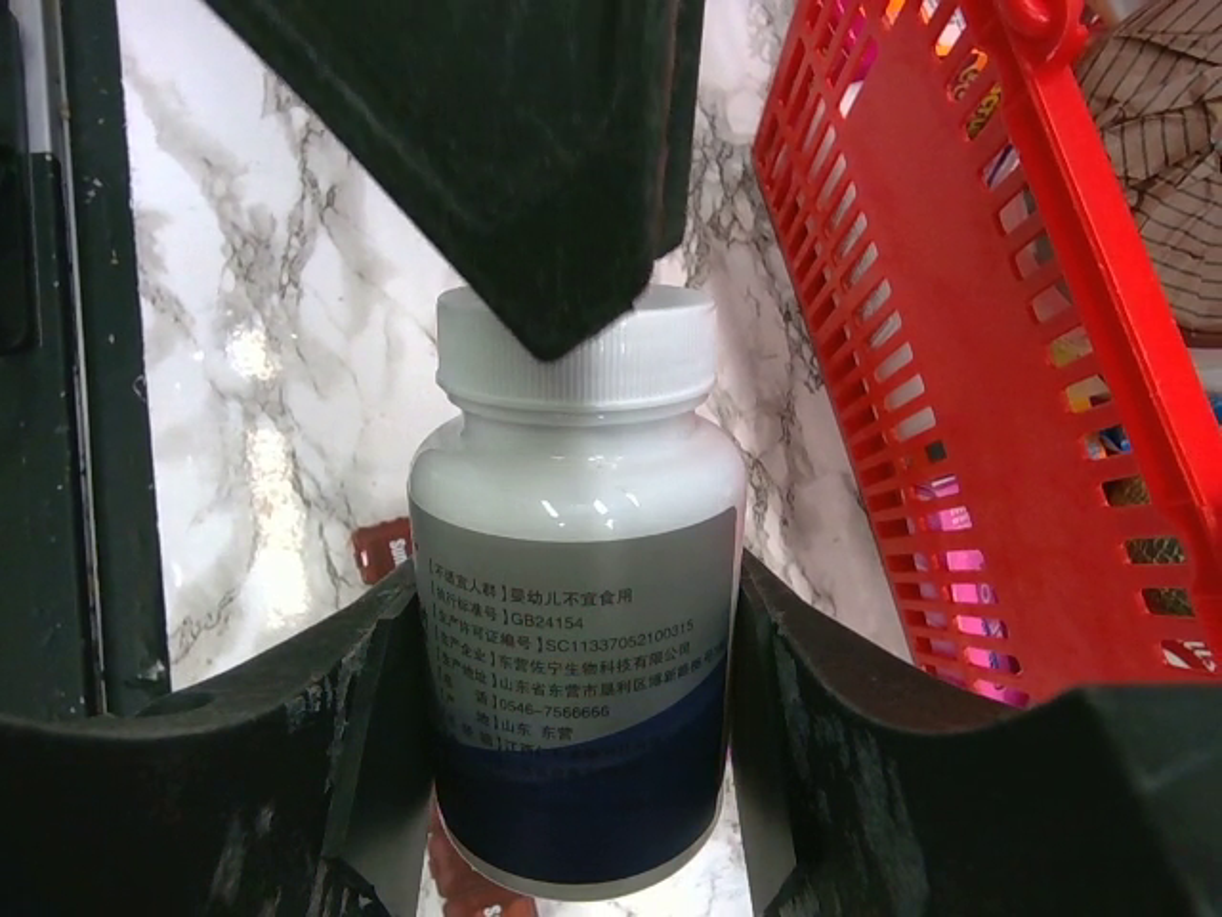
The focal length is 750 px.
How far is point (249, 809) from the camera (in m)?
0.063
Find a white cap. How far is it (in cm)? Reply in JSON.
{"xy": [652, 358], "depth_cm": 9.2}
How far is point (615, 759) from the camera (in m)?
0.102
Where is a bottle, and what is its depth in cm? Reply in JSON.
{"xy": [579, 501], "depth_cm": 9.1}
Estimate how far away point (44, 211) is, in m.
0.387
